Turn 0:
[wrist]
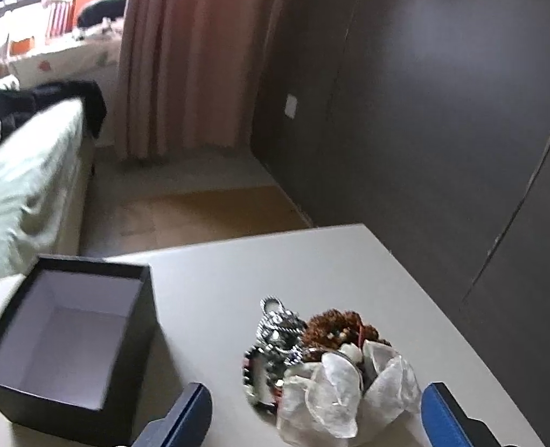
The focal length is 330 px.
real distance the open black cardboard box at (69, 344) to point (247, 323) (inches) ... 6.0
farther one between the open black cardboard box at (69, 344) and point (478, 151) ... point (478, 151)
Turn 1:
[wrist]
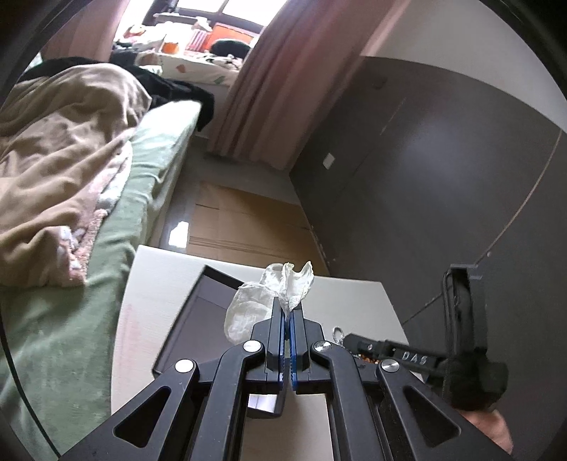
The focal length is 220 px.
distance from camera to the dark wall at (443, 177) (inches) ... 24.0
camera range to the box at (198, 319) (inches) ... 7.7
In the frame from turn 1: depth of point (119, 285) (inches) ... 8.1
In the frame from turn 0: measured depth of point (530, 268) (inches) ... 18.7
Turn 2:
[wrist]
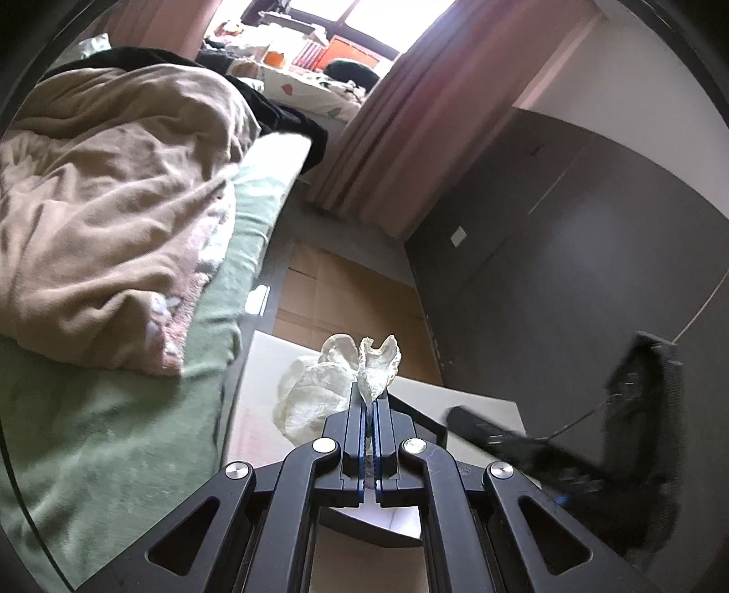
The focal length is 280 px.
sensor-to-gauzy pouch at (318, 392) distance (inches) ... 4.7
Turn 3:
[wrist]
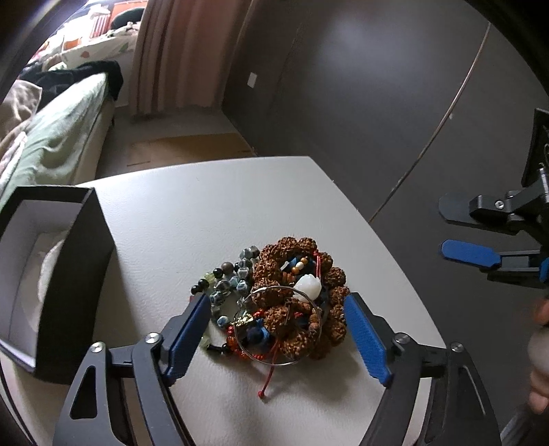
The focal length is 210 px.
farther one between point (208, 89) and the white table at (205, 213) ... point (208, 89)
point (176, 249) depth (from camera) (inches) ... 6.0
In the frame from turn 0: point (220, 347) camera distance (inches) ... 9.4
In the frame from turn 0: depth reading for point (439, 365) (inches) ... 9.4
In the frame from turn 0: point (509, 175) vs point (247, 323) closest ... point (247, 323)
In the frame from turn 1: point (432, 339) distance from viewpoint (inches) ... 21.8
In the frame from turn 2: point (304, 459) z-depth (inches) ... 2.9
